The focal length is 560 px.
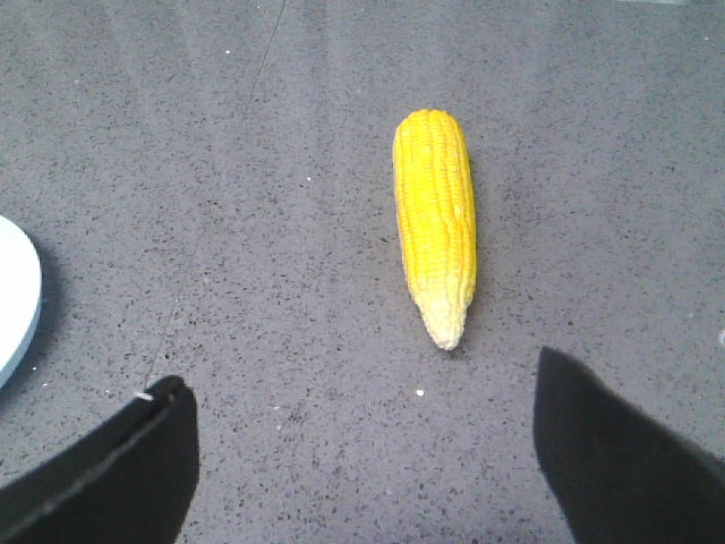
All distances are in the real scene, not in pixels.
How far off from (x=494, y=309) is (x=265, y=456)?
15.6cm

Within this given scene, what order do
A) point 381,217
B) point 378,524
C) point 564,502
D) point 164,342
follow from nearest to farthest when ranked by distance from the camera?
point 564,502 < point 378,524 < point 164,342 < point 381,217

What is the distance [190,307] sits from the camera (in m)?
0.336

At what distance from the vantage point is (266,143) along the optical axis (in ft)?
1.431

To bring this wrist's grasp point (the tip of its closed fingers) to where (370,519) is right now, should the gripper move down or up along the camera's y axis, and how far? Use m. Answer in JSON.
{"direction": "down", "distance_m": 0.089}

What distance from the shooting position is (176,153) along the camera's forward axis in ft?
1.397

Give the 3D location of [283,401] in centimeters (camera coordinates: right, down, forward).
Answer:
(-4.0, 7.6, 29.8)

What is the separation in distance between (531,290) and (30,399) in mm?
290

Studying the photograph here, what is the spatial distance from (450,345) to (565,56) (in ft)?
1.167

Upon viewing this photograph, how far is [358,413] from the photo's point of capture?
0.294 m

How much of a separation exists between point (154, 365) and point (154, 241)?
0.094 metres

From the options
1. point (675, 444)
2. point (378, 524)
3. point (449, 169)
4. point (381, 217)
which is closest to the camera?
point (675, 444)

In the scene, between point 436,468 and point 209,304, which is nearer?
point 436,468

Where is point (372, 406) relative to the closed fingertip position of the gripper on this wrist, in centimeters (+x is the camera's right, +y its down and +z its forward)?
(0.4, 4.6, 18.0)

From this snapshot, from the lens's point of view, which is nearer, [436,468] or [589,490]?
[589,490]

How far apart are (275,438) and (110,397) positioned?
0.303ft

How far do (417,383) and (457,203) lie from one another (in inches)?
4.28

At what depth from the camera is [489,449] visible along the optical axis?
0.927 ft

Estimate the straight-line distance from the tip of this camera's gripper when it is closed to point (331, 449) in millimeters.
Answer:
178

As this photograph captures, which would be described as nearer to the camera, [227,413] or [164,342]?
[227,413]

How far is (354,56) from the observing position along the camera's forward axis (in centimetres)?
51.7

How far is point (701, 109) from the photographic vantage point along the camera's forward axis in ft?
1.541

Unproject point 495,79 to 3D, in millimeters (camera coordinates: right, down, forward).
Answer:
(121, -158, 495)

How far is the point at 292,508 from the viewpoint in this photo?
0.264 m

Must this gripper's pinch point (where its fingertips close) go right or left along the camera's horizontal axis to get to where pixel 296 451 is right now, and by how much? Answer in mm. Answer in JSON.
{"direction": "left", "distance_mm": 34}

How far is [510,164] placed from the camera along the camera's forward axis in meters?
0.423

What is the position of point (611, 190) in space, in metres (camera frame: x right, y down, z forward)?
(0.182, -0.049, 0.406)
